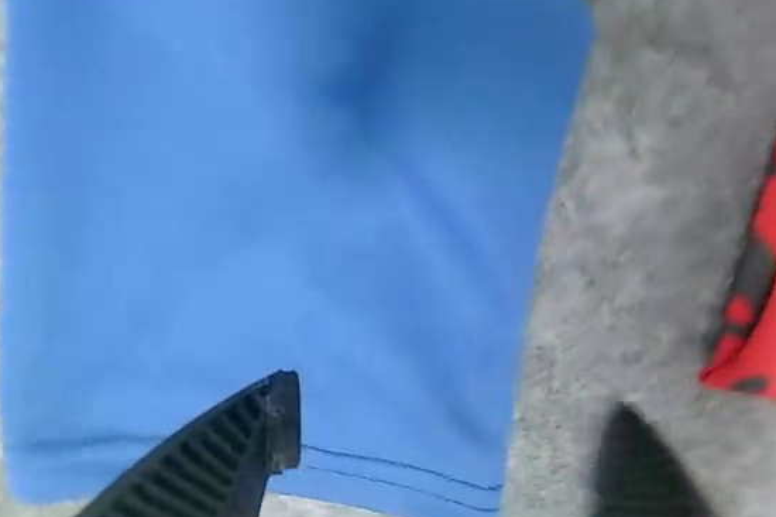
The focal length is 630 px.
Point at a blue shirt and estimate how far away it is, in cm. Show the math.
Position in the image: (287, 161)
Edges: (2, 247), (535, 247)
Size in the image = 535 - 2 = 533 px
Actual size ≈ 16.6 cm
Distance from the camera = focal length * actual size / size in the image = 630 * 16.6 / 533 = 19.6 cm
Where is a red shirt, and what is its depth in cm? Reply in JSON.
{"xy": [745, 304], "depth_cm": 18.5}
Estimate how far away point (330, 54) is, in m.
0.175
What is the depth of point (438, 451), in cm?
21.8
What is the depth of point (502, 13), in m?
0.169
